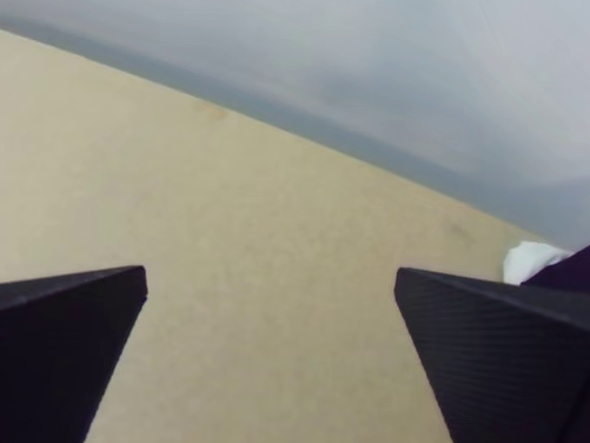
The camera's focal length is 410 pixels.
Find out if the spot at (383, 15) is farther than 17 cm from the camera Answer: yes
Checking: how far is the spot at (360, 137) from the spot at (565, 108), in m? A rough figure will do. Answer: roughly 0.30 m
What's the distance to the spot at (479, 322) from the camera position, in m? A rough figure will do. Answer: roughly 0.07 m
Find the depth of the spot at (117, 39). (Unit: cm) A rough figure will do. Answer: roughly 58 cm
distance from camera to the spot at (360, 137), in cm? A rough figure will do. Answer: roughly 58 cm
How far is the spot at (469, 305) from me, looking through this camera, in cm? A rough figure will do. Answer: roughly 7 cm
